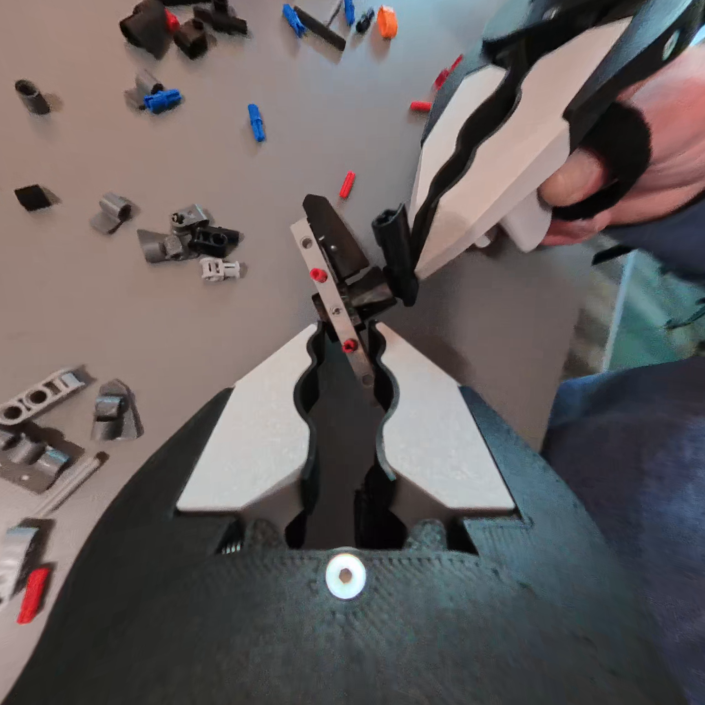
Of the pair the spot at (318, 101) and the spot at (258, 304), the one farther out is the spot at (318, 101).
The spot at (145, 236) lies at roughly 5.1 in from the camera.
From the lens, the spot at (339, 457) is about 6.0 in away.
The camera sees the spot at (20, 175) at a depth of 4.7 in.
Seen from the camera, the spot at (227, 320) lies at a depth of 5.6 in.
